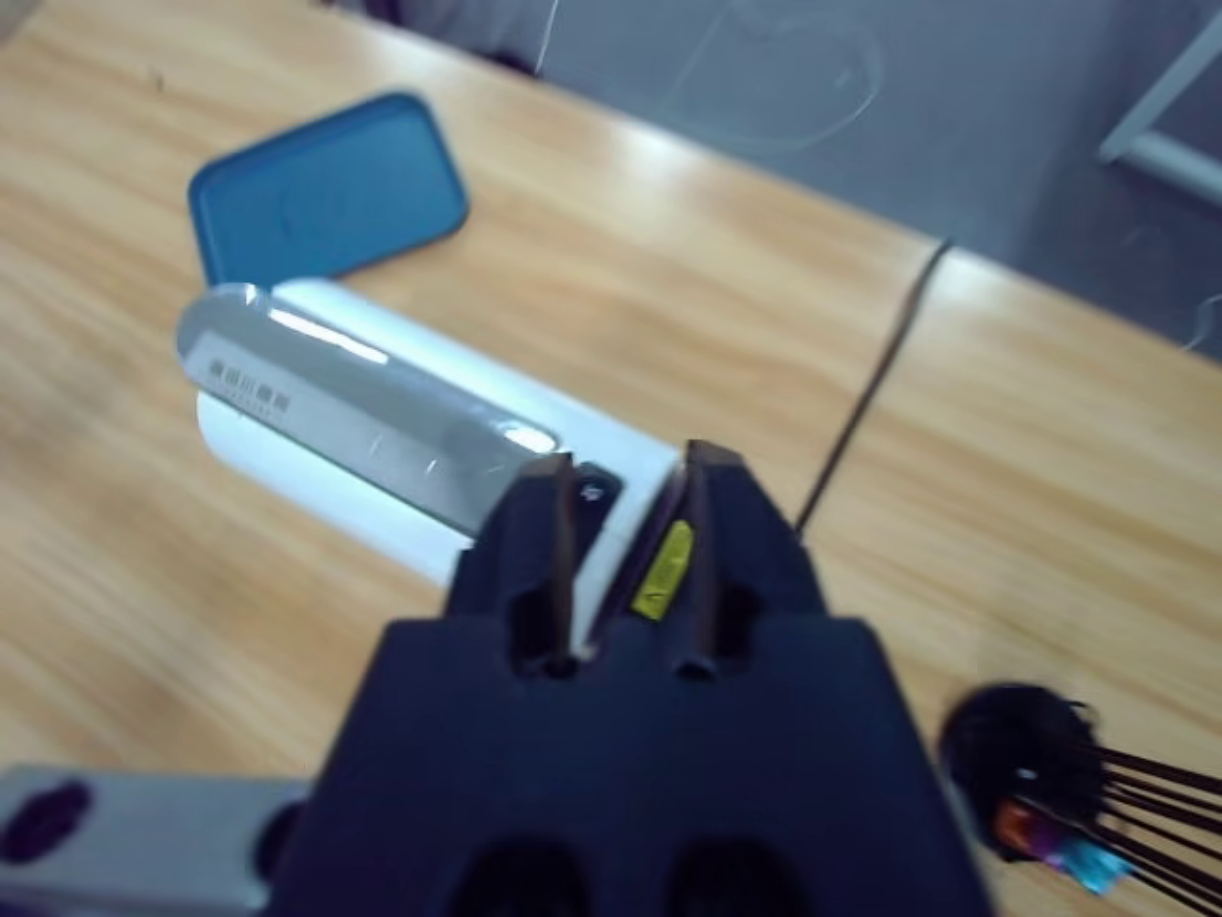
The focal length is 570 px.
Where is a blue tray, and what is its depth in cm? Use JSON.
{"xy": [327, 191], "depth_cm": 51.8}
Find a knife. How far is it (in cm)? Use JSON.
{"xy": [365, 430], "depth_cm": 22.2}
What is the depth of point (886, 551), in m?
0.417
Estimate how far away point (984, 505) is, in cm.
42.1
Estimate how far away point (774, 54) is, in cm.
152.8
